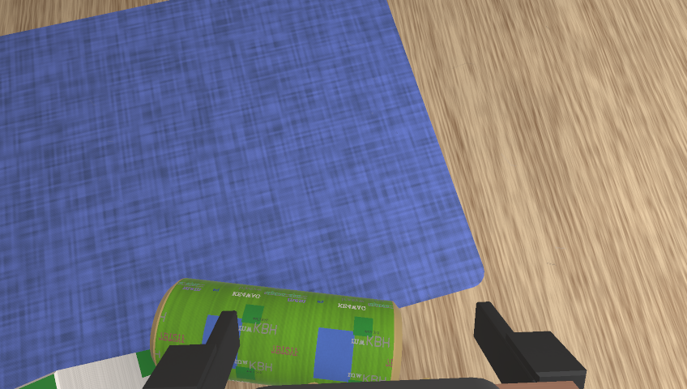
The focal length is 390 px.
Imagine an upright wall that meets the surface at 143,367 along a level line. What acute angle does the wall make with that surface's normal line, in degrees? 90°
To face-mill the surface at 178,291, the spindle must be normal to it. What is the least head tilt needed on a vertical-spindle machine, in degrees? 44°
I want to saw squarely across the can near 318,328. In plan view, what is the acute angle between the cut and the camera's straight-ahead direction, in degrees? 6°
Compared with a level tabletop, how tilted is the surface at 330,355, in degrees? 10°
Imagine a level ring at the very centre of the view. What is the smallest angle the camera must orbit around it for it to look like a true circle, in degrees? 16°
